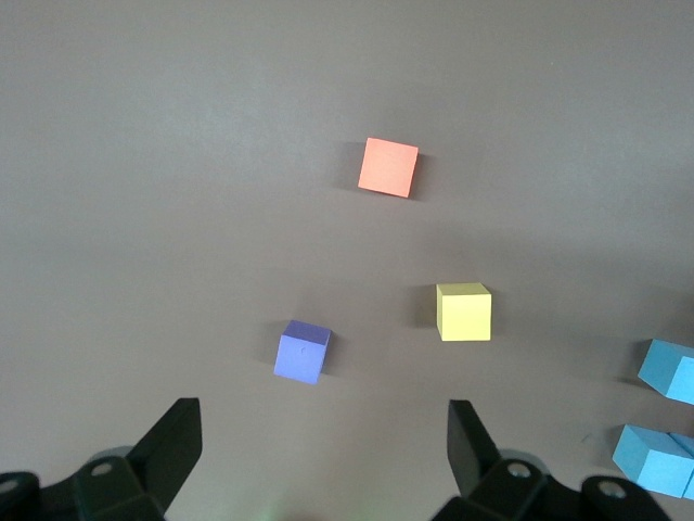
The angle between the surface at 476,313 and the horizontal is 0°.
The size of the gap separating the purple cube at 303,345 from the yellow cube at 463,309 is 14.6 cm.
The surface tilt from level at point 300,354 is 0°.
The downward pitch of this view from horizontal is 78°.
